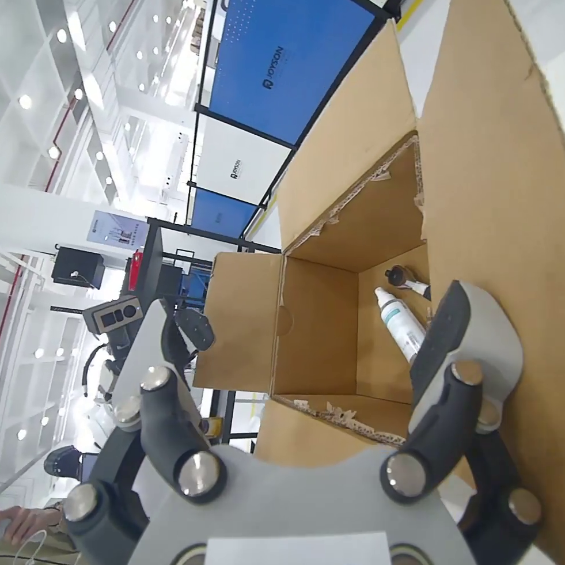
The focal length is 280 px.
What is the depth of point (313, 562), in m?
0.046
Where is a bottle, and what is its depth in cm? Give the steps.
Position in the image: (402, 319)
Opposite edges: (387, 329), (412, 313)
Apparent span = sqrt((412 - 387)^2 + (329 - 313)^2) = 30 px
Physical span: about 3.9 cm
Distance = focal length * physical span / apparent span = 280 * 3.9 / 30 = 36.4 cm
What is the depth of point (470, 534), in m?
0.064
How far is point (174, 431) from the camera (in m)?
0.065
